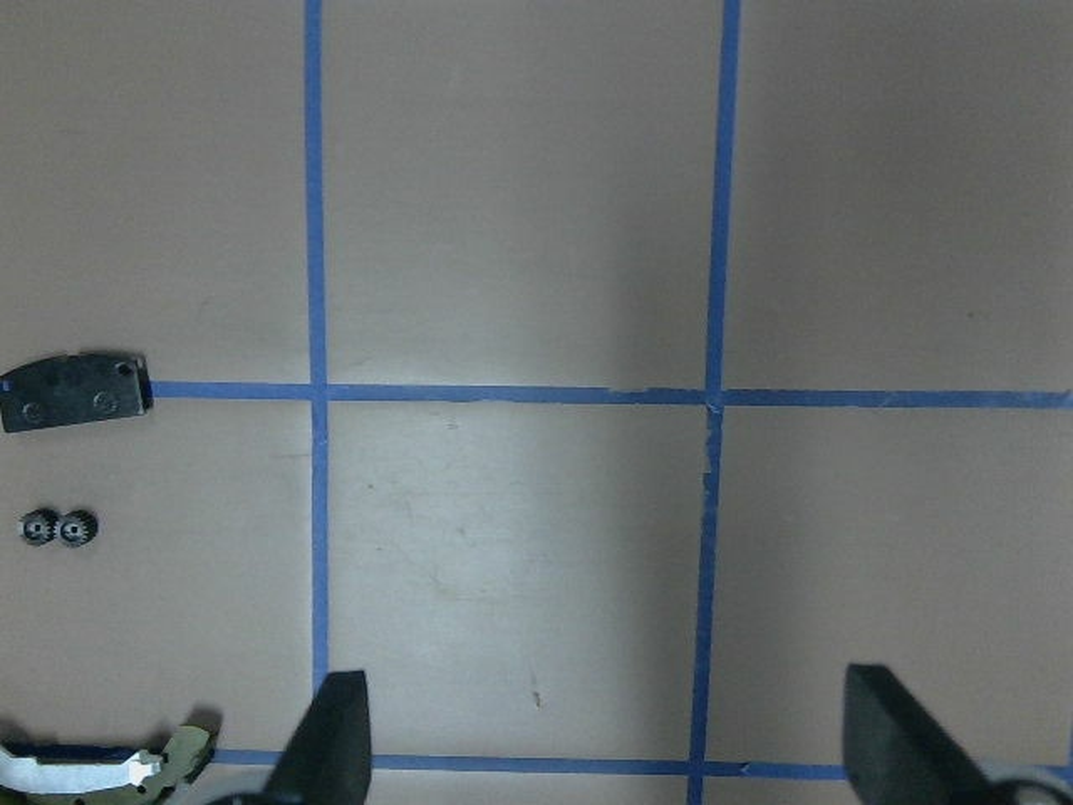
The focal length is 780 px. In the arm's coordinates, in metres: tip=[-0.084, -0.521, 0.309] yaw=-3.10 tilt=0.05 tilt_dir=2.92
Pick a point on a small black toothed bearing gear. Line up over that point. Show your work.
Small black toothed bearing gear: at (39, 524)
Where the gripper would land: (537, 439)
Error right in the image ~ -0.295 m
Error up in the image ~ -0.044 m
Image right, in the arm's axes = (cos(yaw), sin(yaw)) = (cos(-3.10), sin(-3.10)) = (-0.999, -0.042)
Image up, in the arm's axes = (-sin(yaw), cos(yaw)) = (0.042, -0.999)
Move = error right * image right + error up * image up = -0.295 * (-0.999, -0.042) + (-0.044) * (0.042, -0.999) = (0.293, 0.056) m
New position = tip + move = (-0.084, -0.521) + (0.293, 0.056) = (0.209, -0.465) m
Length of the move = sqrt(0.293**2 + 0.056**2) = 0.298 m
Lined up already (within 0.02 m)? 0.298 >= 0.02, so no
